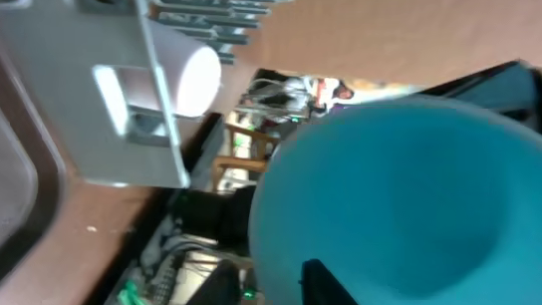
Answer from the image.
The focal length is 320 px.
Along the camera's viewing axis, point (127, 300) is 34.4 centimeters out.
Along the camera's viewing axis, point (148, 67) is 19.3 centimeters out.
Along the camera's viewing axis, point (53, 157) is 23.2 centimeters out.
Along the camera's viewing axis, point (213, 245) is 42.3 centimeters out.
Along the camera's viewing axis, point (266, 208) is 10.9 centimeters out.
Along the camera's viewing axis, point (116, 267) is 35.0 centimeters out.
